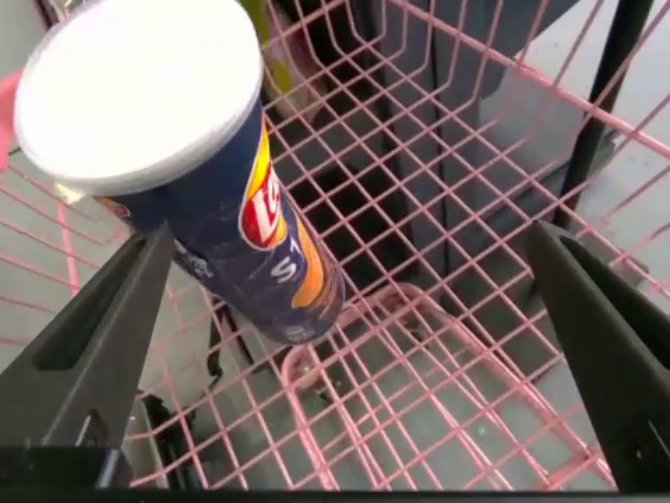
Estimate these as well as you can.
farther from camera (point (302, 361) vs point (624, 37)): Point (302, 361).
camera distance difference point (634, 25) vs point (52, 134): 28 centimetres.
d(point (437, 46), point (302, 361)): 51 centimetres.
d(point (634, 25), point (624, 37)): 1 centimetre.
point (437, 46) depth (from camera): 47 centimetres.
